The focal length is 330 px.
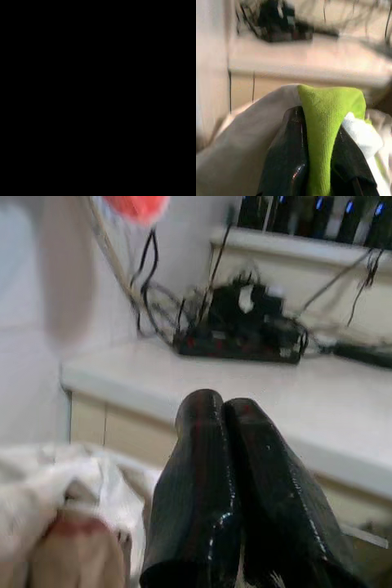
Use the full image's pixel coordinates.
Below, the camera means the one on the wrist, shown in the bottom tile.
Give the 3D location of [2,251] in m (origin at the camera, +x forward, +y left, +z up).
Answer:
(0.313, 0.186, 0.136)

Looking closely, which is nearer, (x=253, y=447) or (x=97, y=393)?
(x=253, y=447)

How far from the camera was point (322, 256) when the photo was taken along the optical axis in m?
0.734

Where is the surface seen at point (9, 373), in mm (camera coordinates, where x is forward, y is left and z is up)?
(367, 209, 22)

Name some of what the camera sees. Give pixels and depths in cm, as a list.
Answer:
- pale laundry (25, 491): 28.5 cm

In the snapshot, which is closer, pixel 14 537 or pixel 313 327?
pixel 14 537

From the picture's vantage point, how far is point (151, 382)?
44.7cm

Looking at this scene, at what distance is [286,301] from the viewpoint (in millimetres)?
781

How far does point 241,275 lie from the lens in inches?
31.95

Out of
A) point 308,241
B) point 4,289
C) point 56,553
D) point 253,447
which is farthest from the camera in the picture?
point 308,241

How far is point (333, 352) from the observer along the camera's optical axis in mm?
726

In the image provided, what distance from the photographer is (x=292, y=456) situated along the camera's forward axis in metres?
0.069

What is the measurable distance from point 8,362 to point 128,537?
237 millimetres

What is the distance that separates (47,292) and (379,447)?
431mm

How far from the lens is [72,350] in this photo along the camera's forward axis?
1.497 ft

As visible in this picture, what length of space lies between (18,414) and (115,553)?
247mm

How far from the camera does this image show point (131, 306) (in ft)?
1.826

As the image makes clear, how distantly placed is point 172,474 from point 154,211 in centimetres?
25.3
